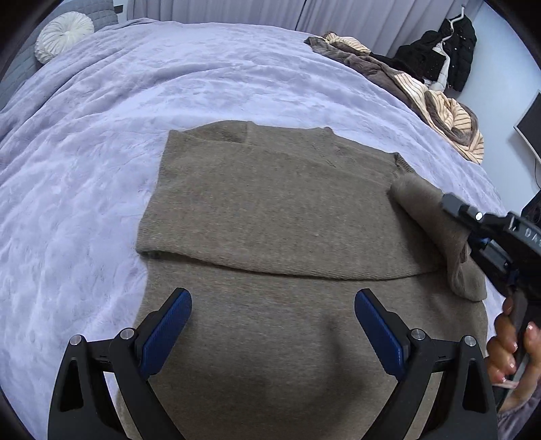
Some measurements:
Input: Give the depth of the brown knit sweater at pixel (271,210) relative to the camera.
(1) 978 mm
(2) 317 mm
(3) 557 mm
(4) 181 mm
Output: (4) 181 mm
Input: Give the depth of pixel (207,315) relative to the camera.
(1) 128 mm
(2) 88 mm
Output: (1) 128 mm
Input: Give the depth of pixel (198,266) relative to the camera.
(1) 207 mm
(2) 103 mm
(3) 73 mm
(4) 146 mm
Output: (4) 146 mm
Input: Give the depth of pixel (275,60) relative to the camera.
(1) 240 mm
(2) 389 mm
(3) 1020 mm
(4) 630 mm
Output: (2) 389 mm
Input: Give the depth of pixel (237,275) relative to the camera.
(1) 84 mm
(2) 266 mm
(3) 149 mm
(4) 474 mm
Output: (3) 149 mm
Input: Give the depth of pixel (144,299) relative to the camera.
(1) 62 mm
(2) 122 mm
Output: (2) 122 mm
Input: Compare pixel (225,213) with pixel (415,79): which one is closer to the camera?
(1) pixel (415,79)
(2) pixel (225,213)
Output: (2) pixel (225,213)
